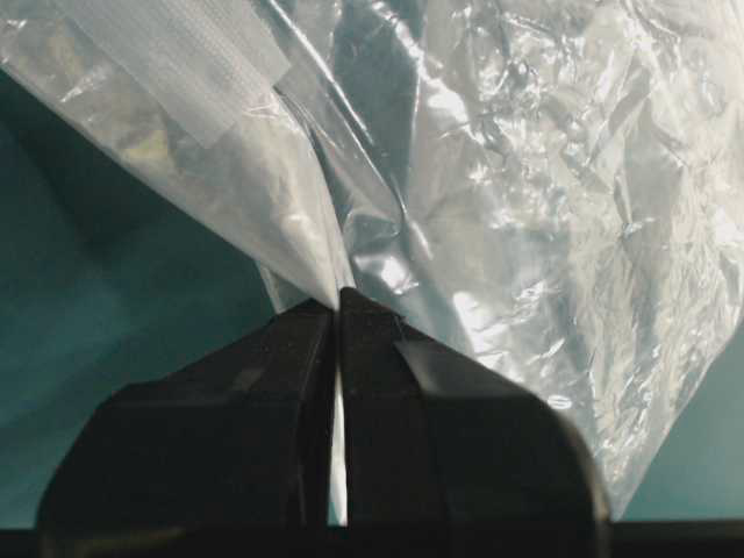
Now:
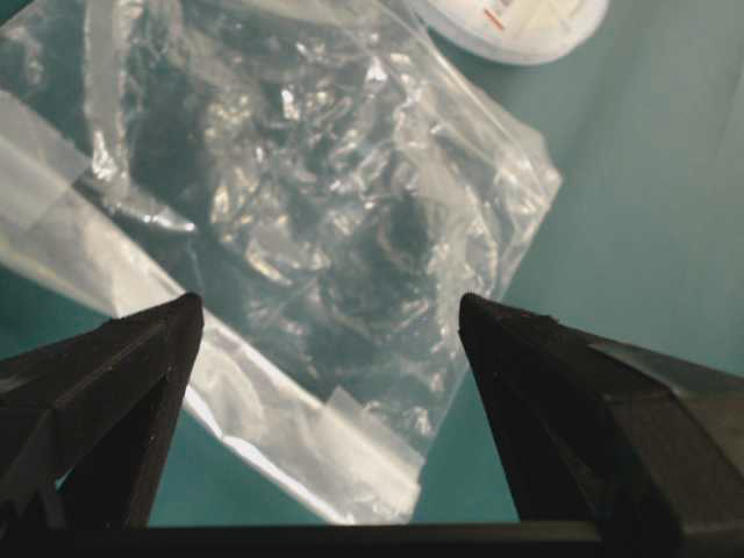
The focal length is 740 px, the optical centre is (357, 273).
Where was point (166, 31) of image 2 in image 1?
out of view
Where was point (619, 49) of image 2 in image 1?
out of view
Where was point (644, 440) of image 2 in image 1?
on the gripper
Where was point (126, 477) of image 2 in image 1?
on the gripper
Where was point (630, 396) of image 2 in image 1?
on the gripper
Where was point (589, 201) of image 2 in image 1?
out of view
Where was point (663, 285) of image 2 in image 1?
out of view
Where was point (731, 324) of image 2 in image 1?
out of view
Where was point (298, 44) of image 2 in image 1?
out of view
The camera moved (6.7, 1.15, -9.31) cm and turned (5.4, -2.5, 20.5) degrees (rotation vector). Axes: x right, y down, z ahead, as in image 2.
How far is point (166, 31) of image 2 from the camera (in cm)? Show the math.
Match in image 1: out of view, so can't triangulate
Estimated depth ≈ 27.9 cm
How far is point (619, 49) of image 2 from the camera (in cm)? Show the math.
Match in image 1: out of view, so can't triangulate
Estimated depth ≈ 41.7 cm
